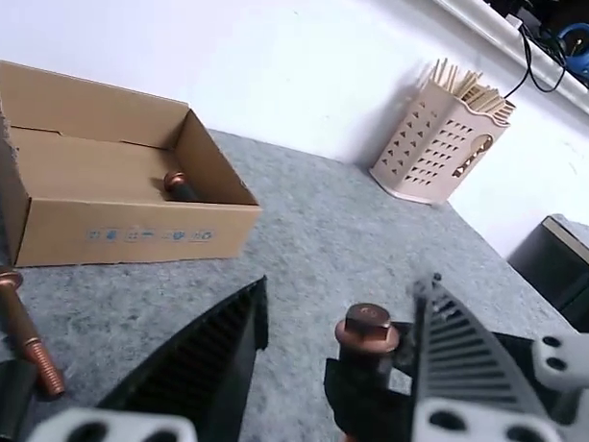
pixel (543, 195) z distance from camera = 41.4 inches
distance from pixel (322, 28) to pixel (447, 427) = 19.7 inches
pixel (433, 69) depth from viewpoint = 25.0 inches
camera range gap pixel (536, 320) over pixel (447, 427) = 18.3 inches
